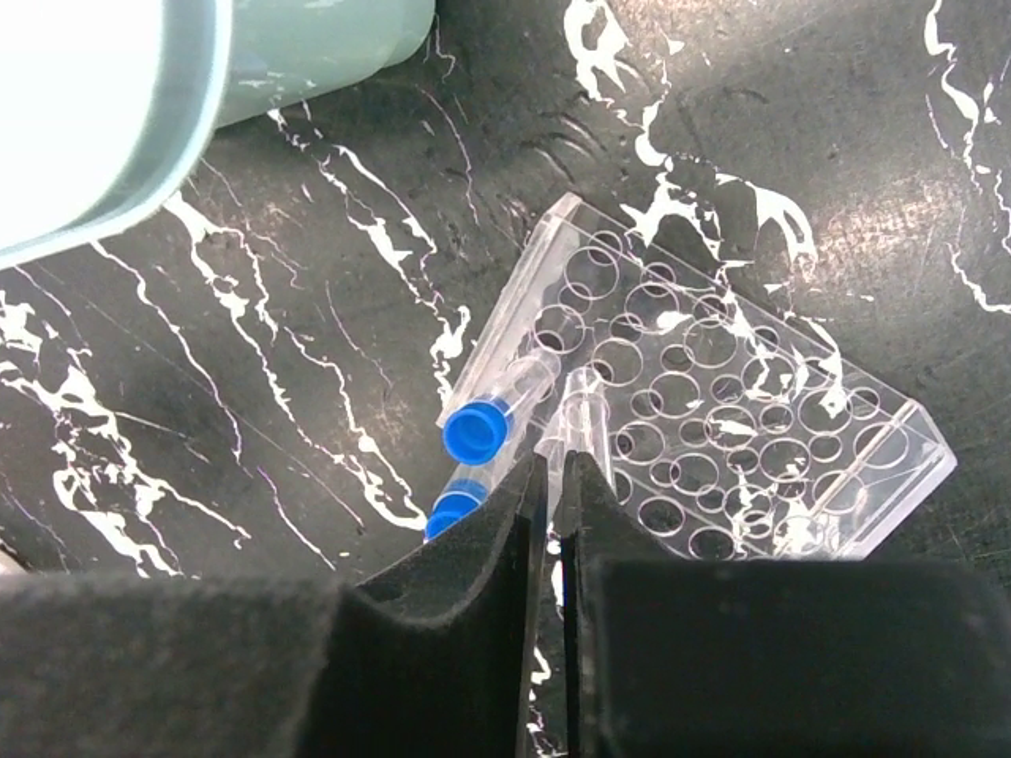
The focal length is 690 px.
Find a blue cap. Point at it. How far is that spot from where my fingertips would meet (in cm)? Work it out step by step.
Where the fingertips would meet: at (550, 467), depth ≈ 14.9 cm
Blue cap: at (476, 427), depth ≈ 15.8 cm
Forward = object depth − fingertip depth = 15.8 − 14.9 = 0.9 cm
Right of the fingertips ≈ -1.8 cm
Down from the fingertips ≈ -0.8 cm
Distance = √(forward² + right² + down²) = √(0.9² + (-1.8)² + (-0.8)²) = 2.2 cm
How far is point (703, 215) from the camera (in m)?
0.206
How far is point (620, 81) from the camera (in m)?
0.194
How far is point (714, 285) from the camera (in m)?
0.214
